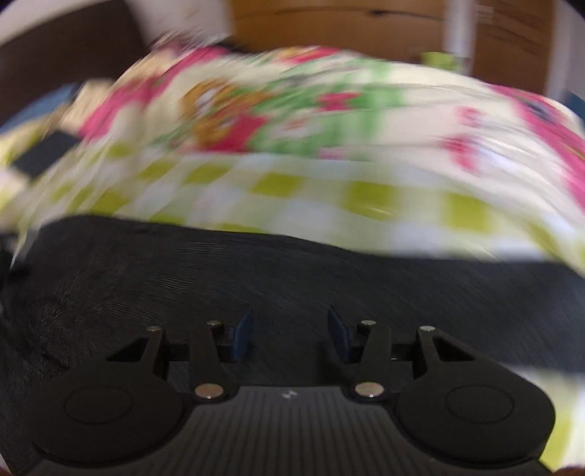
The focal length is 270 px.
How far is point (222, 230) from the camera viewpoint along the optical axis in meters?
0.242

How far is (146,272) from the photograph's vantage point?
21.4 cm

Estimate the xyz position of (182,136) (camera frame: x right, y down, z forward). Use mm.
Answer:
(-189, -196, 425)

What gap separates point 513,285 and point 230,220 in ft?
0.860

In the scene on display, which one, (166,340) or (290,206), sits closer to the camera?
(166,340)

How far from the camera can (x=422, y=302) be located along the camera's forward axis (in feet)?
0.578

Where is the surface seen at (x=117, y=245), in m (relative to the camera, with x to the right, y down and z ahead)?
(-0.178, -0.003, 0.240)

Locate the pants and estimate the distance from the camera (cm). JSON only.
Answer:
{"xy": [255, 270], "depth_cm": 20.9}

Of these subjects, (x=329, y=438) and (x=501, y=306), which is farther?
(x=501, y=306)

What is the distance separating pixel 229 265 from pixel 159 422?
17.5 cm

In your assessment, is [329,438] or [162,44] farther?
[162,44]

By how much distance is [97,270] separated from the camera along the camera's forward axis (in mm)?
218

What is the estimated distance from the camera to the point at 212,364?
6.8 cm

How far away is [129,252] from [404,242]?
25.1 centimetres

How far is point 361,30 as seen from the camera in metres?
1.312

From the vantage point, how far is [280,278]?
0.667 feet

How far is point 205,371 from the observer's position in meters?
0.064

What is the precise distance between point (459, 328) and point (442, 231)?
3.62 inches
